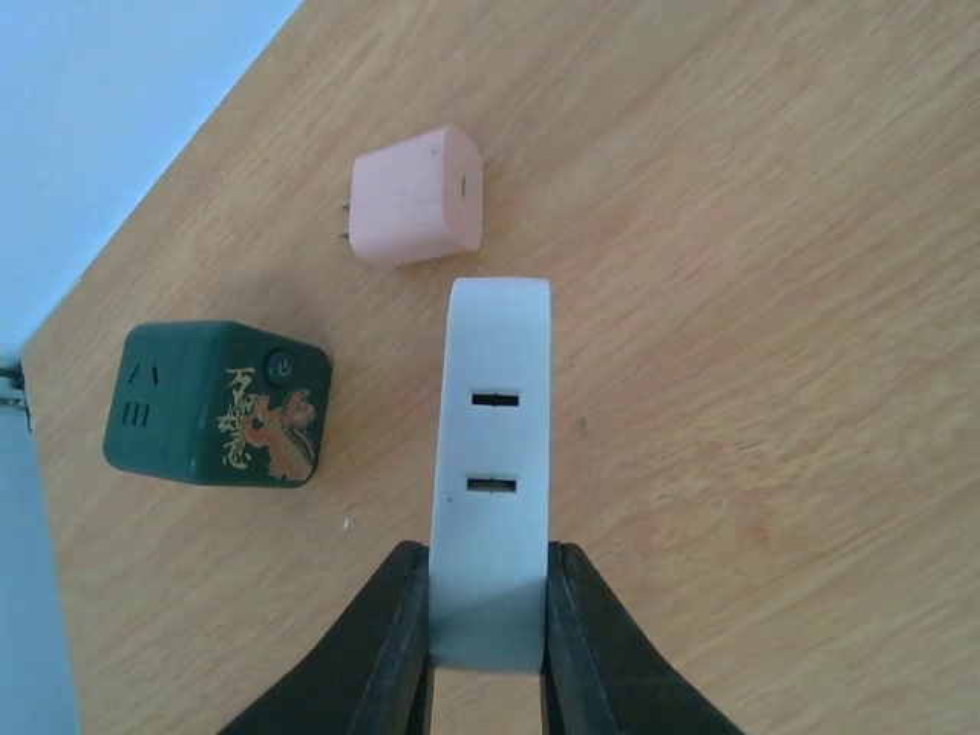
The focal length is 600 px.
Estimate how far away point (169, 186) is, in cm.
34.0
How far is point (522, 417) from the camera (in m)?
0.09
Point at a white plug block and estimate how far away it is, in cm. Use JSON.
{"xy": [490, 444], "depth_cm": 8.7}
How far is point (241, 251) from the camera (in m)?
0.29
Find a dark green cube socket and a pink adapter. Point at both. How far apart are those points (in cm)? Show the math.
Dark green cube socket: at (215, 401), depth ≈ 19.7 cm
Pink adapter: at (417, 195), depth ≈ 20.6 cm
Difference in the image plane ≈ 9.7 cm
Depth difference = 20.6 - 19.7 = 0.9 cm
Straight-line distance = sqrt(difference in the image plane^2 + depth difference^2) = sqrt(9.7^2 + 0.9^2) = 9.7 cm
